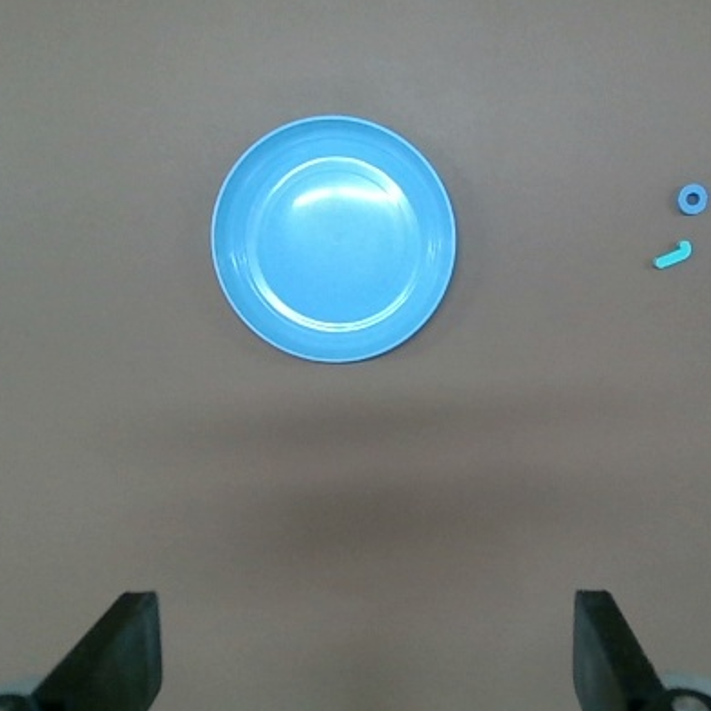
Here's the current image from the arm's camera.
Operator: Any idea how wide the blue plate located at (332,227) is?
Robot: 198 millimetres
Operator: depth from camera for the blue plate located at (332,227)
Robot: 587 millimetres
